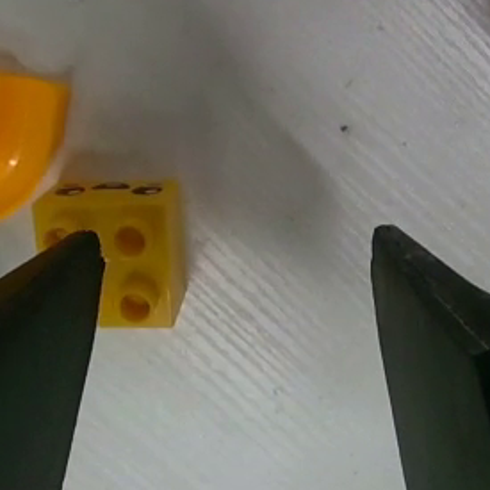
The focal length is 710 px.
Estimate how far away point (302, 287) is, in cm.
18.2
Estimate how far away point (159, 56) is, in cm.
17.0
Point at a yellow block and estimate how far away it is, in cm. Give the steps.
Location: (136, 218)
Endpoints: (108, 182), (111, 326)
Size in pixels = sqrt((111 - 108)**2 + (326 - 182)**2) = 144 px
Real size ~ 3.4 cm
Distance from the camera = focal length * real size / size in pixels = 710 * 3.4 / 144 = 16.8 cm
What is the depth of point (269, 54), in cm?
16.8
